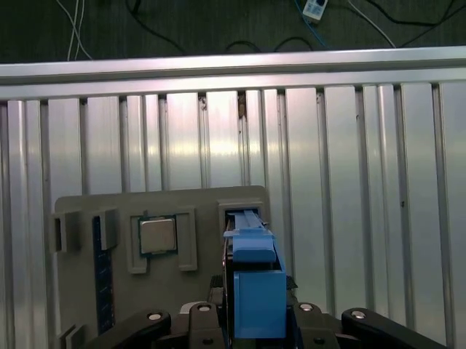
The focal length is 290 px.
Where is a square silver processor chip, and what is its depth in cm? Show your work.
Location: (157, 230)
Opposite edges: (157, 218), (158, 253)
Span in the image = sqrt((158 - 157)**2 + (253 - 218)**2) = 35 px
True span ~ 3.3 cm
Distance from the camera = focal length * true span / span in the image = 290 * 3.3 / 35 = 27.3 cm
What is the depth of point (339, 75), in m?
0.293
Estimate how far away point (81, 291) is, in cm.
27.6
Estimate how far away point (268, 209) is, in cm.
28.5
